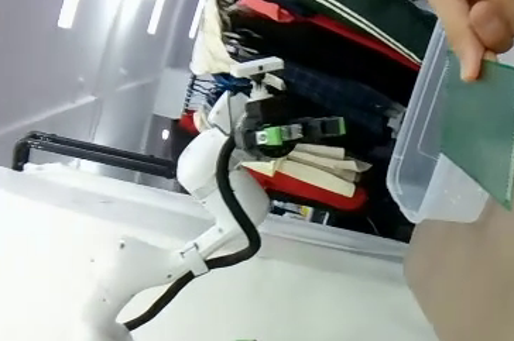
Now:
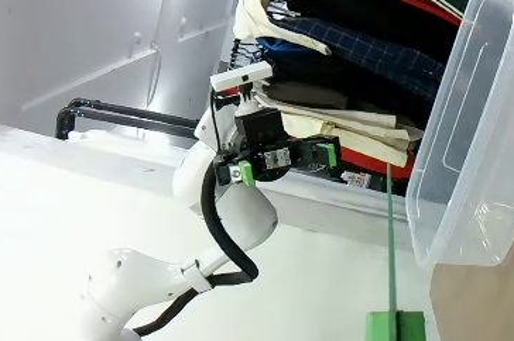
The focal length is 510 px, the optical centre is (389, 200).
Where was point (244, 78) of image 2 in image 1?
[260, 68]
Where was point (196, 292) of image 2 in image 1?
[193, 275]
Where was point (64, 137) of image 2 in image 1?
[20, 168]
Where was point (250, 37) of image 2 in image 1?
[207, 73]
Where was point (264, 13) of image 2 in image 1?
[224, 49]
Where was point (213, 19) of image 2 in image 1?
[149, 71]
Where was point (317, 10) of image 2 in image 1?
[273, 48]
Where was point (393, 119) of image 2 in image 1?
[342, 151]
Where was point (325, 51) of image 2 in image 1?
[280, 86]
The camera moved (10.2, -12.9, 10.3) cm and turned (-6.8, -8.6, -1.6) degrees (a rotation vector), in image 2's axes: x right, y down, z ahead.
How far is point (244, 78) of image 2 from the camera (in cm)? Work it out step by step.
In image 1: (260, 68)
Lens distortion: too large to triangulate
Estimated depth ≈ 59.7 cm
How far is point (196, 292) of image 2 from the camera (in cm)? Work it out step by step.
In image 1: (193, 275)
Lens distortion: too large to triangulate
Estimated depth ≈ 78.3 cm
